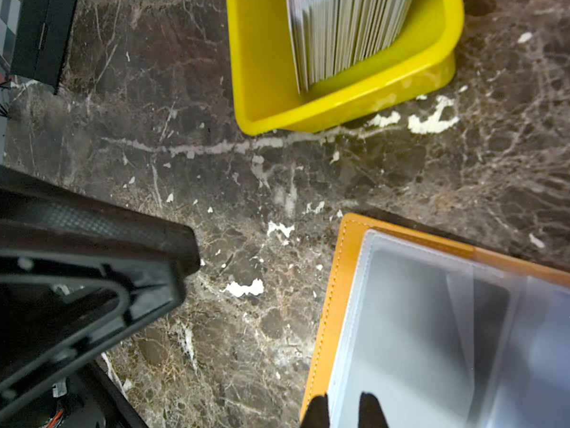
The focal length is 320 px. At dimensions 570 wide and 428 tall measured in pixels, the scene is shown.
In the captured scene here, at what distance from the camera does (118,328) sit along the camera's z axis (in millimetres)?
97

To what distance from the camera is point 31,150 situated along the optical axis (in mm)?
439

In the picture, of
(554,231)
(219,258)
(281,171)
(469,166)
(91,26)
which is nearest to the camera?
(554,231)

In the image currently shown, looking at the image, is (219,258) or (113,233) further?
(219,258)

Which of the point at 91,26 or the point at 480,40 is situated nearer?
the point at 480,40

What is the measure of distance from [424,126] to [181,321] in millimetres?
201

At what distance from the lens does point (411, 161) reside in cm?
13.5

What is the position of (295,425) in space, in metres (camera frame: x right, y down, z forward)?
(0.006, 0.108, 0.171)

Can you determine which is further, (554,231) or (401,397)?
(401,397)

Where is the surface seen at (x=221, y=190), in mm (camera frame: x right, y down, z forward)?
(-39, -13, 217)

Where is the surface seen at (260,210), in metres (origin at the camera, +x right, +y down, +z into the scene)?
(-0.012, -0.001, 0.194)

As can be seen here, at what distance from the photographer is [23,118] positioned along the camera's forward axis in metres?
0.459

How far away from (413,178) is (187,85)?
17.8 cm

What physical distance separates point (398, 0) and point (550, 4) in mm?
55

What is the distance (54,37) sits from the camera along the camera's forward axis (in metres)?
0.368

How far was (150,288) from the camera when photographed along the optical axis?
94mm

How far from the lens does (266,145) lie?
19.2cm

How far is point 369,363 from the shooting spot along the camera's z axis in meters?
0.132

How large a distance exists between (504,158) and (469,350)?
0.228 ft

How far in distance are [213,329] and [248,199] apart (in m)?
0.083

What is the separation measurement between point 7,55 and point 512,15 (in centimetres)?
43.3

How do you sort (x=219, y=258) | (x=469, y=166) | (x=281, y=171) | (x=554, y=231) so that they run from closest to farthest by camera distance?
(x=554, y=231), (x=469, y=166), (x=281, y=171), (x=219, y=258)

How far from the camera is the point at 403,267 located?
125 millimetres
